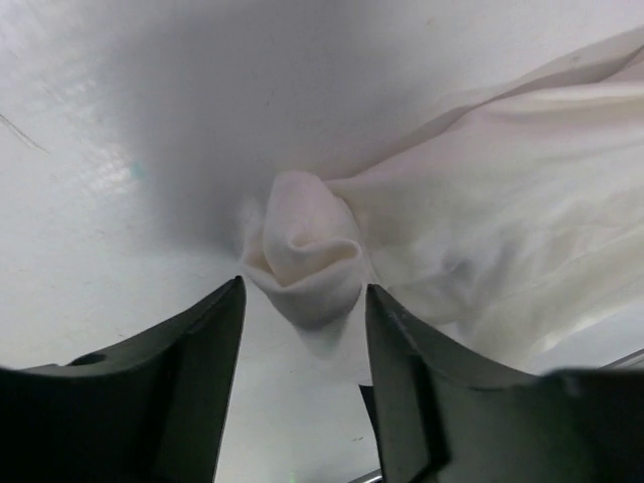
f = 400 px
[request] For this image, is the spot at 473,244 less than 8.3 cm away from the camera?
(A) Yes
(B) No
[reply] (B)
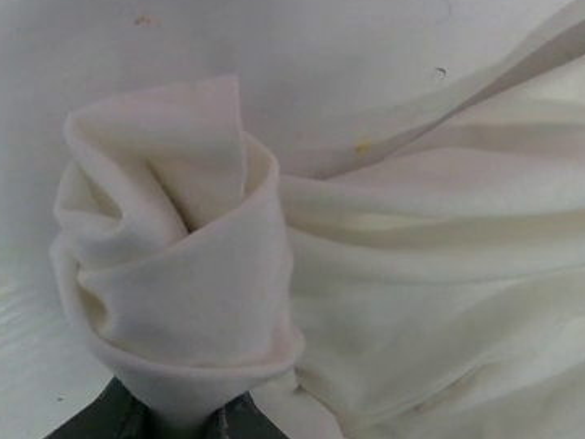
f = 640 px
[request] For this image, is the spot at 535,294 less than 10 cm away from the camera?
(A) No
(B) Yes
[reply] (A)
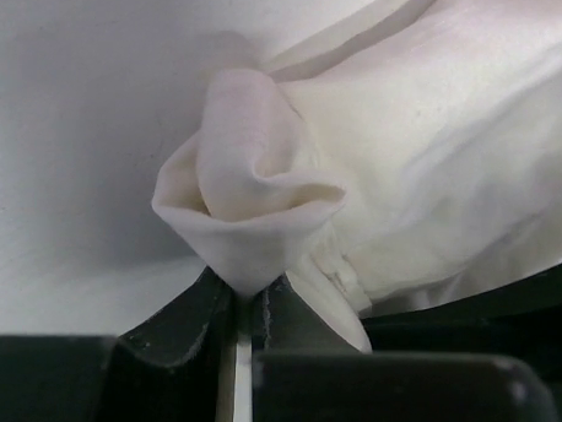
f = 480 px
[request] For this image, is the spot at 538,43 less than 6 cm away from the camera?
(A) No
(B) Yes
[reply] (A)
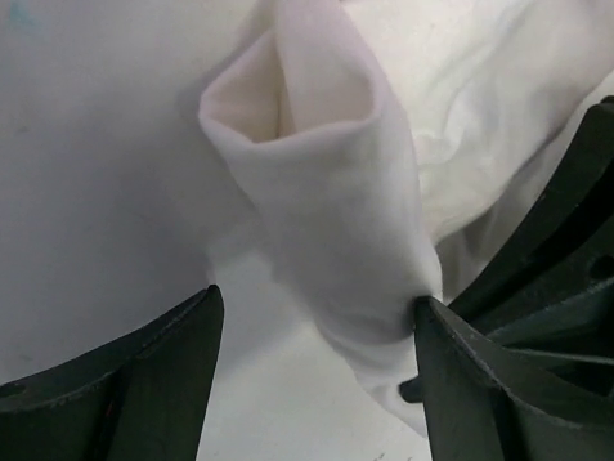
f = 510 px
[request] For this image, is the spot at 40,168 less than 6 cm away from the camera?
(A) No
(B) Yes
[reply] (A)
